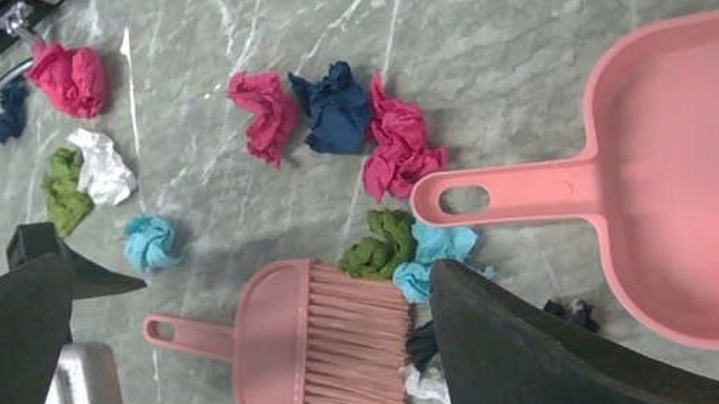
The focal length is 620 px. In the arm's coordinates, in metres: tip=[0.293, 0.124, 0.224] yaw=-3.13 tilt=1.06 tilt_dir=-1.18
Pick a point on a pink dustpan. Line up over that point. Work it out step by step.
Pink dustpan: pixel (712, 179)
Where the gripper would land: (482, 250)
Gap right in the image ≈ 0.101 m
Gap up in the image ≈ 0.033 m
Image right, in the arm's axes = (cos(yaw), sin(yaw)) = (cos(-3.13), sin(-3.13)) = (-1.000, -0.012)
Image up, in the arm's axes = (-sin(yaw), cos(yaw)) = (0.012, -1.000)
Move = gap right * image right + gap up * image up = 0.101 * (-1.000, -0.012) + 0.033 * (0.012, -1.000) = (-0.101, -0.034) m
New position = tip + move = (0.293, 0.124) + (-0.101, -0.034) = (0.192, 0.090) m
Distance to move = sqrt((-0.101)^2 + (-0.034)^2) = 0.107 m
Already lined up (within 0.02 m)? 0.107 >= 0.02, so no
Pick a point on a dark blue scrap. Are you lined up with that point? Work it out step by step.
Dark blue scrap: pixel (333, 99)
Where the gripper would land: (482, 250)
Gap right in the image ≈ -0.078 m
Gap up in the image ≈ 0.086 m
Image right, in the arm's axes = (cos(yaw), sin(yaw)) = (cos(-3.13), sin(-3.13)) = (-1.000, -0.012)
Image up, in the arm's axes = (-sin(yaw), cos(yaw)) = (0.012, -1.000)
Move = gap right * image right + gap up * image up = -0.078 * (-1.000, -0.012) + 0.086 * (0.012, -1.000) = (0.079, -0.085) m
New position = tip + move = (0.293, 0.124) + (0.079, -0.085) = (0.372, 0.039) m
Distance to move = sqrt(0.079^2 + (-0.085)^2) = 0.116 m
Lined up (within 0.02 m)? 0.116 >= 0.02, so no
